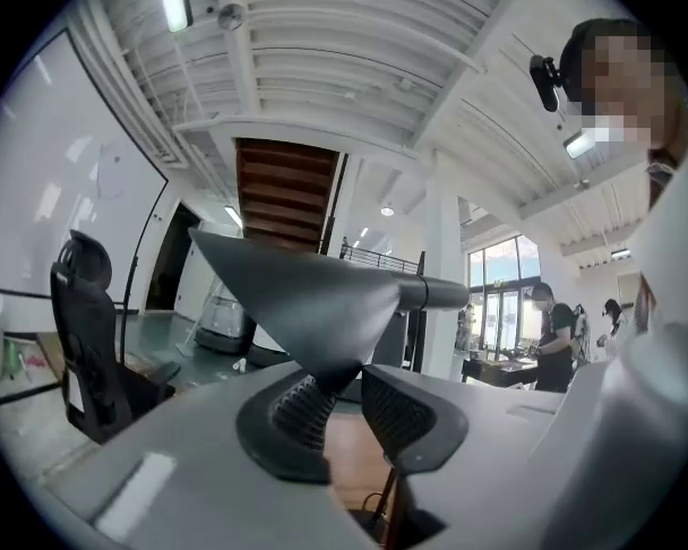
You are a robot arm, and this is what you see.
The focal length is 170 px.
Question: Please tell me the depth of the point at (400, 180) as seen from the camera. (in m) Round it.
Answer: The camera is 4.7 m from the point at (400, 180).

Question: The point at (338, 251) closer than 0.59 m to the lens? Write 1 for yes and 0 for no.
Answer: 0

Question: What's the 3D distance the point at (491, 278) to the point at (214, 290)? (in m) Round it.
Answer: 8.7 m

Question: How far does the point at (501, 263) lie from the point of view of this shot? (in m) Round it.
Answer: Its depth is about 5.4 m.

